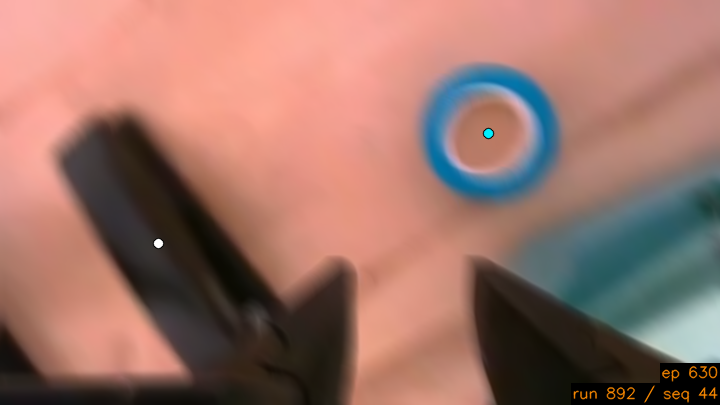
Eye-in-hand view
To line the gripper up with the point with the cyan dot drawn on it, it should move 5 cm to the right and 0 cm up.
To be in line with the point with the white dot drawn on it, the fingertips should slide 11 cm to the left.
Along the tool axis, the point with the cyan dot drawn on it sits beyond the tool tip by 13 cm.
